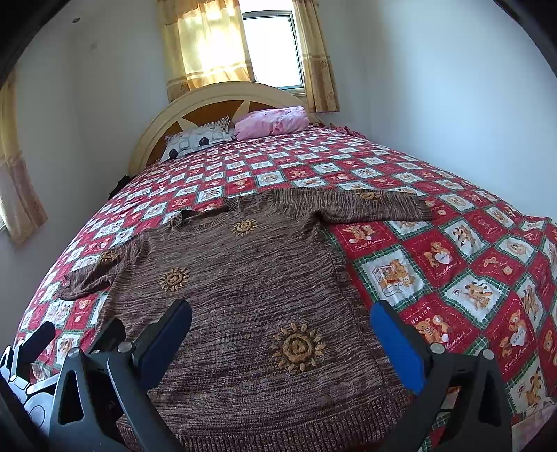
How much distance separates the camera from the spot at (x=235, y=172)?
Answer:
30.1 in
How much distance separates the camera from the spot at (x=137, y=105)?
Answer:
54.1 in
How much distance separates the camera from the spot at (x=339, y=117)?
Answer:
72.1 in
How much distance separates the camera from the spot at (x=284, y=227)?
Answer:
14.2 in
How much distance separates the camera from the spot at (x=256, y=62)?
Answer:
58.0 in
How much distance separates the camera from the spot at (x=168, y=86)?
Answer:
53.1 in
